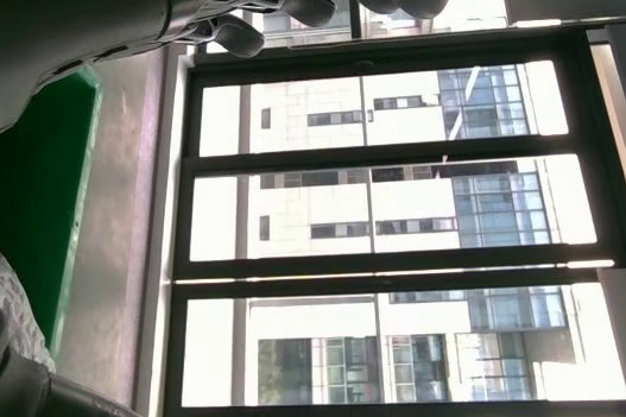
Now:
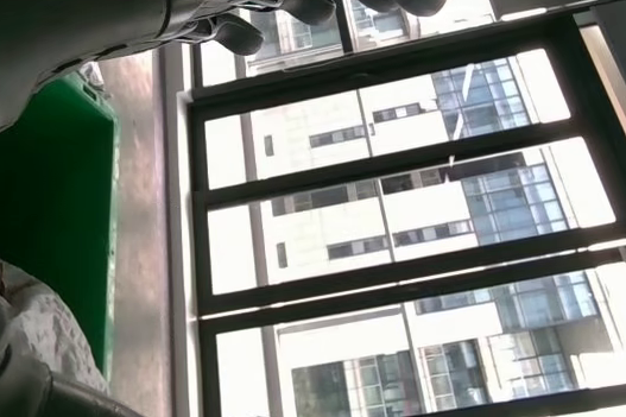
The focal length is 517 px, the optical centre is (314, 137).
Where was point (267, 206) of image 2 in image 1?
[256, 178]
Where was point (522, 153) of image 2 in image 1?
[515, 162]
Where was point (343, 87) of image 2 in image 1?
[347, 72]
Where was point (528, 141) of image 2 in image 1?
[523, 152]
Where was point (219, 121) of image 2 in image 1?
[218, 89]
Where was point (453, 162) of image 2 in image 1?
[446, 161]
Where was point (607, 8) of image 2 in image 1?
[621, 30]
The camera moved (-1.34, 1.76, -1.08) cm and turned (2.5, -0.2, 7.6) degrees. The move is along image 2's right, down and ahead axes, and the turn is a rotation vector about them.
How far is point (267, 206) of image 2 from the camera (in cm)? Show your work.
Same point in image 1: (256, 178)
Lens distortion: small
Without the rotation = (256, 178) rotated by (-2.5, 0.2, -7.6) degrees = (265, 208)
Disparity in x = 265 - 267 = -2 px, too small to triangulate
Estimated depth: about 285.2 cm
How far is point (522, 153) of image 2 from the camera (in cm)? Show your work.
Same point in image 1: (515, 162)
Lens distortion: small
Without the rotation = (515, 162) rotated by (-2.5, 0.2, -7.6) degrees = (521, 158)
Disparity in y = 158 - 153 = 5 px, too small to triangulate
Estimated depth: about 254.3 cm
